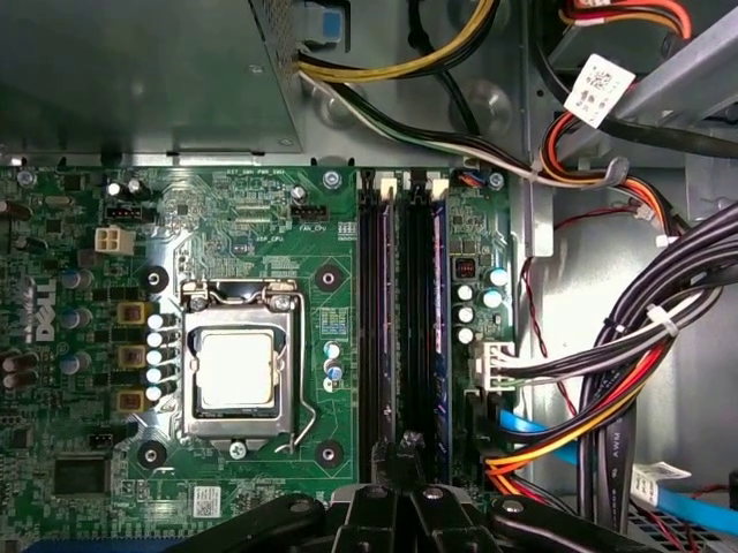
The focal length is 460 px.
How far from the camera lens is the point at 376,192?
19.9 centimetres

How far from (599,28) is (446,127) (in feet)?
0.232

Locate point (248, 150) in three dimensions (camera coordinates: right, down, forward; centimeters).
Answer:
(-5.4, -6.0, 20.5)

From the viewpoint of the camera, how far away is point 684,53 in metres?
0.111

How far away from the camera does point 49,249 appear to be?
196mm

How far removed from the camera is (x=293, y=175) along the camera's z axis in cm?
20.1

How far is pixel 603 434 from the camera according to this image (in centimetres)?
14.9

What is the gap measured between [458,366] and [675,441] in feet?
0.396

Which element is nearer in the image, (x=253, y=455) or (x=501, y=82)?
(x=253, y=455)

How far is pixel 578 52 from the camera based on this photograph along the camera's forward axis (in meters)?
0.195

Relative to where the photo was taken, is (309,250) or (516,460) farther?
(309,250)

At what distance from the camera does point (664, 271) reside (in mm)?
150

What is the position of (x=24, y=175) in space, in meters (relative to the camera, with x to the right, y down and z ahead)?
(-0.148, -0.046, 0.196)

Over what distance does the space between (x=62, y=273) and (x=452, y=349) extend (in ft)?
0.555

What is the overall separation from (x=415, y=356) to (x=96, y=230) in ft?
0.464

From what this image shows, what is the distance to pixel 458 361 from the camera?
7.65 inches

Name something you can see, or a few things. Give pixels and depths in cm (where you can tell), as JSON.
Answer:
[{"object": "board", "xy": [336, 311], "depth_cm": 19.8}, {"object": "motherboard", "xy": [311, 277], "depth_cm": 19.9}, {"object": "cables", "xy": [647, 335]}]

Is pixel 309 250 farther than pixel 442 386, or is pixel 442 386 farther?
pixel 309 250
